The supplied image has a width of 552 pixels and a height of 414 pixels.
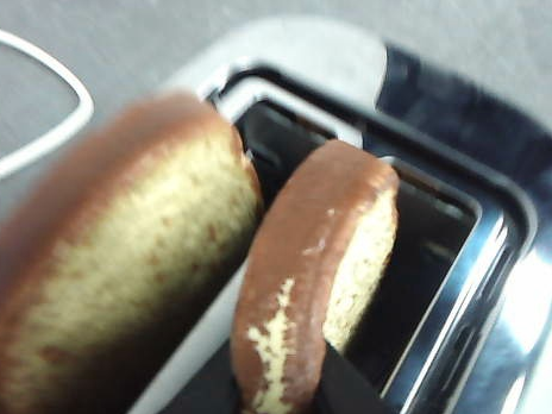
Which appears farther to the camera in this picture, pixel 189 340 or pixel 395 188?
pixel 189 340

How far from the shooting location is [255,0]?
1.742 feet

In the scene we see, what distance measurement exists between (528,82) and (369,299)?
1.323 ft

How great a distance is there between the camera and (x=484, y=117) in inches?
7.87

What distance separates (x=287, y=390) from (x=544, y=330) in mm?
110

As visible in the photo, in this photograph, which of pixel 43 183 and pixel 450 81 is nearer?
pixel 43 183

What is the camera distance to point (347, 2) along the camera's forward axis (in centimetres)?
53.3

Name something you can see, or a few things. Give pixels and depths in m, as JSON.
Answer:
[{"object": "bread", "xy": [315, 281], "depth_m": 0.082}]

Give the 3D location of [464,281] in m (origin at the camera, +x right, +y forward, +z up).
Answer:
(0.057, 0.164, -0.023)

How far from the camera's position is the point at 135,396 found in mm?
177

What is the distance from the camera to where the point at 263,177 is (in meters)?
0.211

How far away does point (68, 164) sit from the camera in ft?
0.421

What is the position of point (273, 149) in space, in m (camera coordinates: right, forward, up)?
(-0.001, 0.206, 0.022)

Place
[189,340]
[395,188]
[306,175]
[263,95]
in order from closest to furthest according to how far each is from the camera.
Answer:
1. [306,175]
2. [395,188]
3. [189,340]
4. [263,95]

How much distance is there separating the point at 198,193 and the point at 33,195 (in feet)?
0.151

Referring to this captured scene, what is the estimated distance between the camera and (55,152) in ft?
1.375

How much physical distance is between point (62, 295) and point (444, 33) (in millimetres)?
475

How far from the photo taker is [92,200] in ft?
0.408
